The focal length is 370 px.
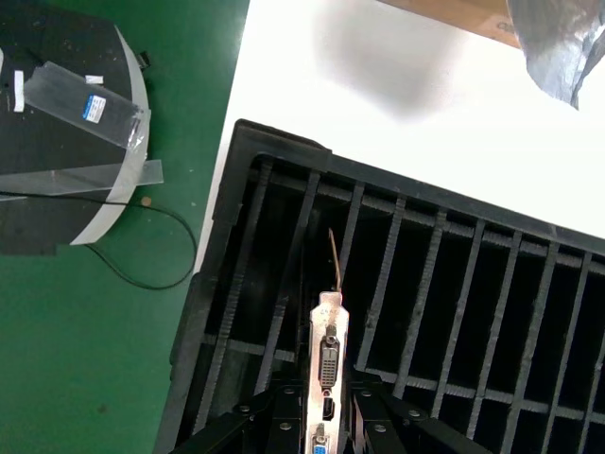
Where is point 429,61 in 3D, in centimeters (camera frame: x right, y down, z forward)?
(15.3, -20.5, 44.9)

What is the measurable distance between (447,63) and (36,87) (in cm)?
81.2

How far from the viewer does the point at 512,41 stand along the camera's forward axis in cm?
45.6

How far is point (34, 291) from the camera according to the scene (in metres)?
1.008

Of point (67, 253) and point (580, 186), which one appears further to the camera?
point (67, 253)

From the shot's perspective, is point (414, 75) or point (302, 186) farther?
point (414, 75)

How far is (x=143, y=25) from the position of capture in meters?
1.027

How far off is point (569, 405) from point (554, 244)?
0.536 ft

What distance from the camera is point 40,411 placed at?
102.0cm

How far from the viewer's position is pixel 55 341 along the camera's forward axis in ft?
3.351

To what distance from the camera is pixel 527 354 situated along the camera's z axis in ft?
1.148

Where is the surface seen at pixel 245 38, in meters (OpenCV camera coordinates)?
(-0.066, -0.214, 0.413)

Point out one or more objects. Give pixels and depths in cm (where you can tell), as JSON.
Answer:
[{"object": "black container", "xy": [235, 179], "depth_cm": 26.8}, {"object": "graphics card", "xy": [327, 349]}]

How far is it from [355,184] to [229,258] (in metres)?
0.114

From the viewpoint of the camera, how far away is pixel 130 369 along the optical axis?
3.472 ft

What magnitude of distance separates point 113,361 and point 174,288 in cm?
26.9

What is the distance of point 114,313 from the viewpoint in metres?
1.046

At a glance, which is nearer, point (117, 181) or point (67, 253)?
point (117, 181)
